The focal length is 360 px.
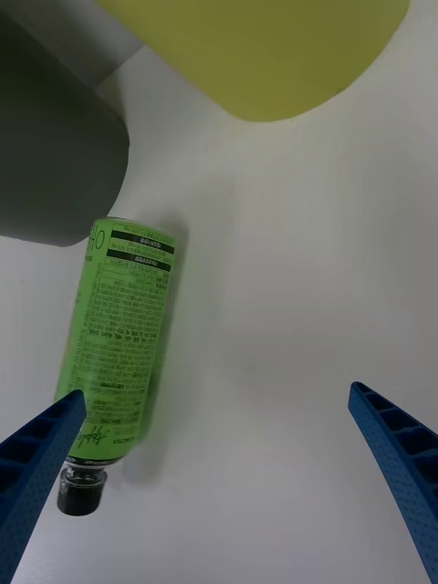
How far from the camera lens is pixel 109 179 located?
32.6 centimetres

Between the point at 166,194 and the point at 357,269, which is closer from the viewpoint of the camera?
the point at 357,269

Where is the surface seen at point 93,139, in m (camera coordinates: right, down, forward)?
(-0.107, -0.132, 0.306)

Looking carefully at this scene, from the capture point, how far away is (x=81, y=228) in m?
0.34

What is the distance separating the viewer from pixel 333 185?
0.22 metres

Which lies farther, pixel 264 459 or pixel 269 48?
pixel 264 459

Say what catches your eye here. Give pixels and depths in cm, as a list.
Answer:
- bottle (119, 350): 23.4 cm

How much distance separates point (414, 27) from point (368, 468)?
0.25 meters

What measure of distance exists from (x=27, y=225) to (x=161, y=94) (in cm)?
17.0

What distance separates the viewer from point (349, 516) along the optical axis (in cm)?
18.9

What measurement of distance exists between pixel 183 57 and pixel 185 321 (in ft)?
0.56

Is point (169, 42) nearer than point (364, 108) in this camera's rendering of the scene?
Yes

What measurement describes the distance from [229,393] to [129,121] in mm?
276

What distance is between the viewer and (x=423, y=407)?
17.8 cm

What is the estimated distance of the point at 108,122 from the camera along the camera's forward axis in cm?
32.5

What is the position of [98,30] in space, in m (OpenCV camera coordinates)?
(-0.113, -0.248, 0.335)

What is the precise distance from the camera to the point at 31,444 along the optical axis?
4.36 inches

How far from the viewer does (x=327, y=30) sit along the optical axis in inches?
7.31
